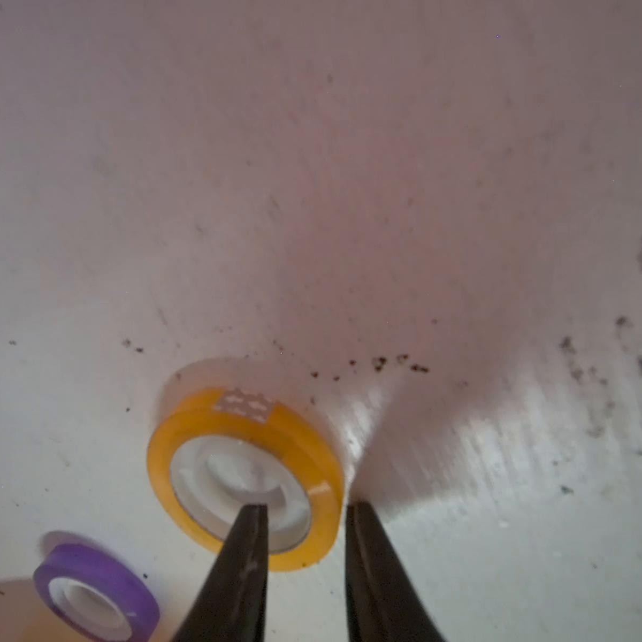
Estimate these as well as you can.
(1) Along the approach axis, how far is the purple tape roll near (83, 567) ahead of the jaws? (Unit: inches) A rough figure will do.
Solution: 1 in.
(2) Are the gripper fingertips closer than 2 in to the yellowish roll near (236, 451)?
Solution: Yes.
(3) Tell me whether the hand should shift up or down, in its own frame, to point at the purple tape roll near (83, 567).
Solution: Down.
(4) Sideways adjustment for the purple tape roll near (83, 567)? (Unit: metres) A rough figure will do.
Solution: 0.09 m to the left.
